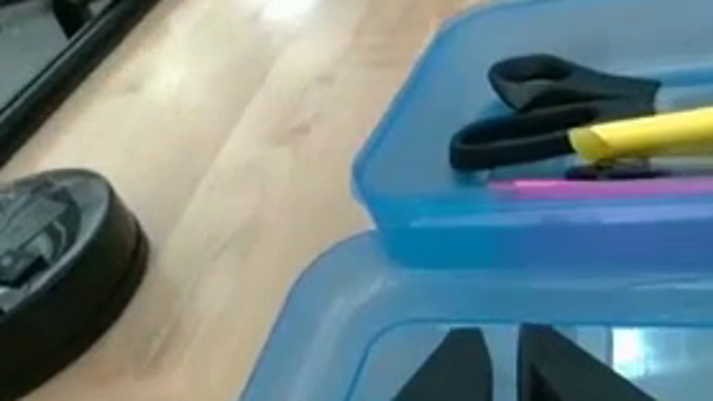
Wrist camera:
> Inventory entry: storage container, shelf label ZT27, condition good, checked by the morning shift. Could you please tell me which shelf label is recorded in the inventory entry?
The recorded shelf label is ZT27.
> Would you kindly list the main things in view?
Plastic containers, scissors-like handles, a yellow tube-like item, a pink stick-like item, a round black lid-like object, gripper tips, a wooden surface
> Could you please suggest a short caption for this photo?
Gripper above containers on a wooden tabletop
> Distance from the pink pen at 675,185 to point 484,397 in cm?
17.0
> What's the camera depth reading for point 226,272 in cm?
33.9
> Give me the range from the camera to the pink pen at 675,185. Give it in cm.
23.2
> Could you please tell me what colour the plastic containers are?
The plastic containers are blue.
